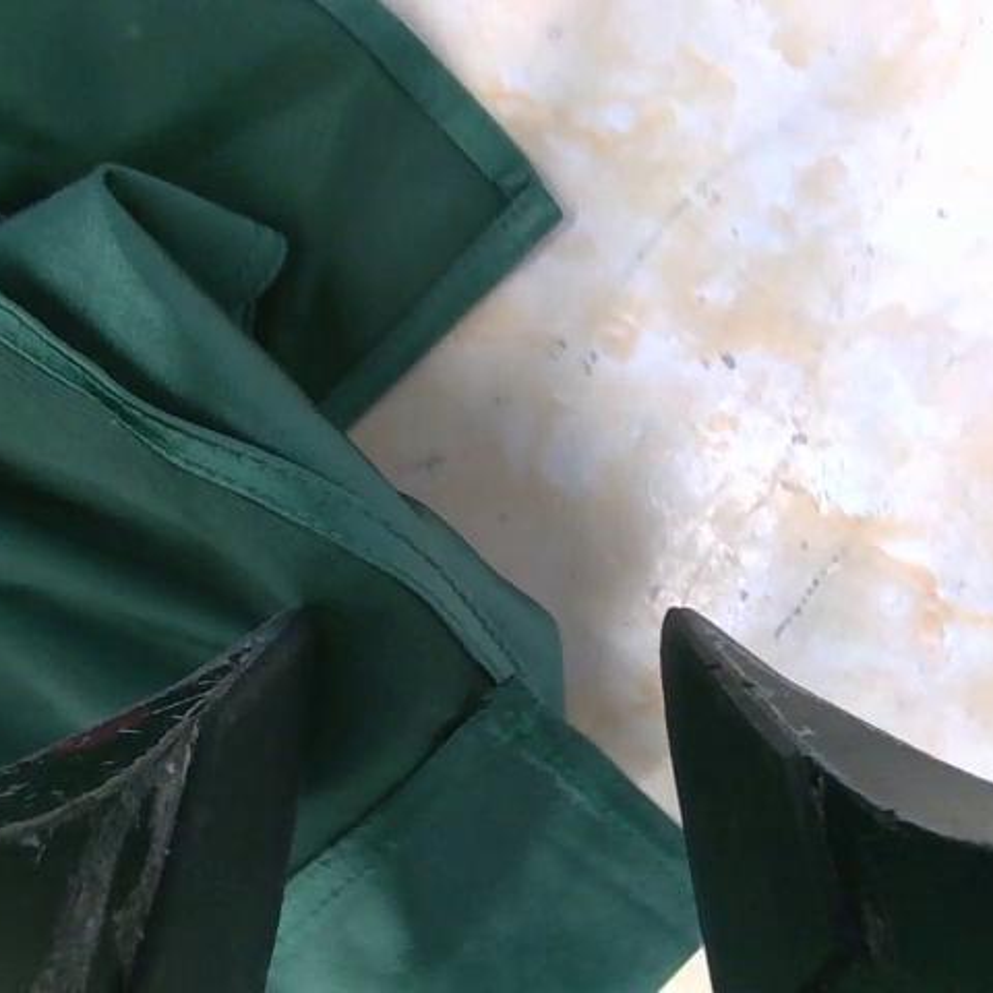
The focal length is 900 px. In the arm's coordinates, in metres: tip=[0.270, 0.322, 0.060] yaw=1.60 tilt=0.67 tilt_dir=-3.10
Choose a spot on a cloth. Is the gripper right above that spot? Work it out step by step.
Cloth: at (65, 243)
Spot straight below the gripper: (489, 625)
Error right in the image ~ -0.065 m
Error up in the image ~ 0.061 m
Image right, in the arm's axes = (cos(yaw), sin(yaw)) = (cos(1.60), sin(1.60)) = (-0.029, 1.000)
Image up, in the arm's axes = (-sin(yaw), cos(yaw)) = (-1.000, -0.029)
Move = error right * image right + error up * image up = -0.065 * (-0.029, 1.000) + 0.061 * (-1.000, -0.029) = (-0.059, -0.067) m
Goal = tip + move = (0.270, 0.322) + (-0.059, -0.067) = (0.211, 0.255) m
Length of the move = sqrt((-0.059)**2 + (-0.067)**2) = 0.089 m
Lined up (within 0.02 m)? 0.089 >= 0.02, so no
